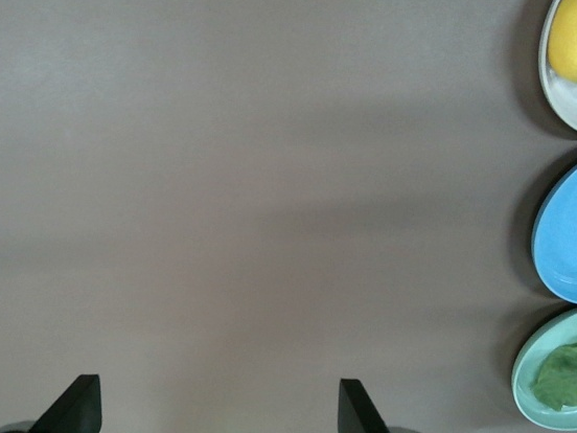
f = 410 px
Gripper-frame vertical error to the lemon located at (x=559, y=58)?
8.3 inches up

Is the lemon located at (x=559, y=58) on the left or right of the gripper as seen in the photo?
right

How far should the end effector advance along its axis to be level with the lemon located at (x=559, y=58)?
8.5 inches

